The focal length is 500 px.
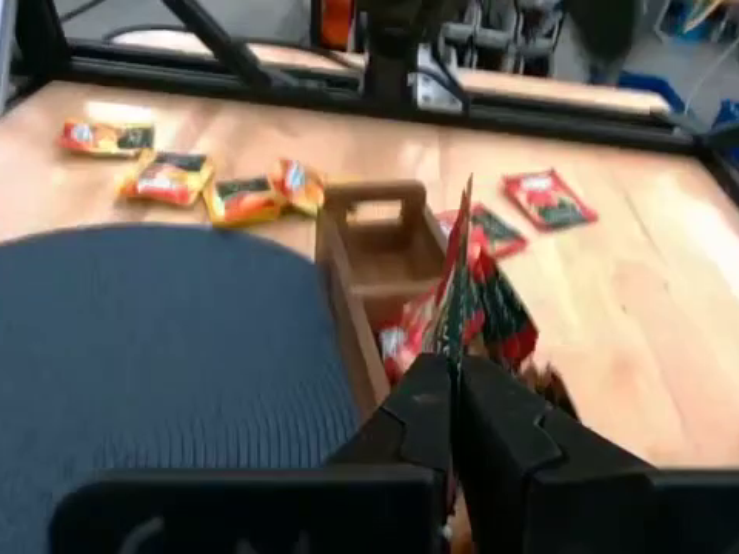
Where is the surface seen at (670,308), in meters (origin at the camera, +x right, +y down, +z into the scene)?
(0.227, 0.024, 0.357)

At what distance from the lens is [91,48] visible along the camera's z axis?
562 mm

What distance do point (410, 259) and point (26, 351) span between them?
0.240m

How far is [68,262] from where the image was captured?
1.139ft

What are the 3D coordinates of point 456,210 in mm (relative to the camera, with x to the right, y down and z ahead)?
(76, -58, 428)

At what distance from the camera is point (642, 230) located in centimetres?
42.9

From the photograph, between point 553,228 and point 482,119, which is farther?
point 482,119

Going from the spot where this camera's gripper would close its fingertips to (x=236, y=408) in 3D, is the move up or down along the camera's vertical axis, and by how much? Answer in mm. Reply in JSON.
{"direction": "down", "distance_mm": 53}

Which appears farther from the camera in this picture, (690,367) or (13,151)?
(13,151)

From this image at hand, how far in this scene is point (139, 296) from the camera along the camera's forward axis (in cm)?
32.9

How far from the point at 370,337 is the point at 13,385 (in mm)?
196

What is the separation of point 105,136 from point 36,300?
206 mm

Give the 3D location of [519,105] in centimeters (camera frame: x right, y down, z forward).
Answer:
(17.4, -19.8, 56.1)

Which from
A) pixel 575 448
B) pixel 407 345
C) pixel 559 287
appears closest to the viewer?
pixel 575 448

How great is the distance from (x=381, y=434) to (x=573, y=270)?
14.00 inches

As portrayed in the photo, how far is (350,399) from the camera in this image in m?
0.282

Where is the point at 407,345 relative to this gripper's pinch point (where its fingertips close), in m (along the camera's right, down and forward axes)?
(0.003, 0.017, 0.151)

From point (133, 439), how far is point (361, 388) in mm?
118

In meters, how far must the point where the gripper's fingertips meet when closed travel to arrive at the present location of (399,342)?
0.156

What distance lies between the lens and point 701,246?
1.366 feet

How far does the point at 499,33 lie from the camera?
1.913m

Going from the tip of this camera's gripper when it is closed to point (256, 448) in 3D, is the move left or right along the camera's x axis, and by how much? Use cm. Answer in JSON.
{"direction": "left", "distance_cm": 7.5}

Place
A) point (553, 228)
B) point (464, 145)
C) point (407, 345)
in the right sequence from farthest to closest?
point (464, 145)
point (553, 228)
point (407, 345)

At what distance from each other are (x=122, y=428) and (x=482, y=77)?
57.4 cm

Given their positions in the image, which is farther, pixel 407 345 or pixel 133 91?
pixel 133 91

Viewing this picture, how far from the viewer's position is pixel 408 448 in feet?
0.202

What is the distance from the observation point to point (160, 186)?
40.5cm
